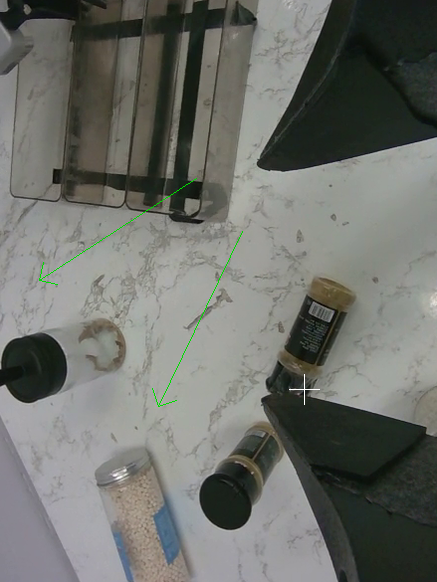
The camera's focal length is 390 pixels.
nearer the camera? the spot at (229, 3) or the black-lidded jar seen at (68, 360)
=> The spot at (229, 3).
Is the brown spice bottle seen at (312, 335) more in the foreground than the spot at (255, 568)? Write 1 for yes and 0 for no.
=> 1
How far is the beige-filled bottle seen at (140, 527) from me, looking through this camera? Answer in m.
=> 0.400 meters.
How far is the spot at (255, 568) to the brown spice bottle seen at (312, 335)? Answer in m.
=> 0.261 meters.
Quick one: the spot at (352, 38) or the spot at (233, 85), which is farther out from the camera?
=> The spot at (233, 85).
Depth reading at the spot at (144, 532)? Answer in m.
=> 0.400 meters.
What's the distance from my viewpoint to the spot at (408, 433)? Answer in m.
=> 0.113 meters.
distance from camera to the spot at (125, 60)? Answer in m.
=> 0.411 meters.
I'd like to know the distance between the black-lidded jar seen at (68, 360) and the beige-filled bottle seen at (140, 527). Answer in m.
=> 0.187 meters.
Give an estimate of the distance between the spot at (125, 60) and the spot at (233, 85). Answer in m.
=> 0.146 meters.
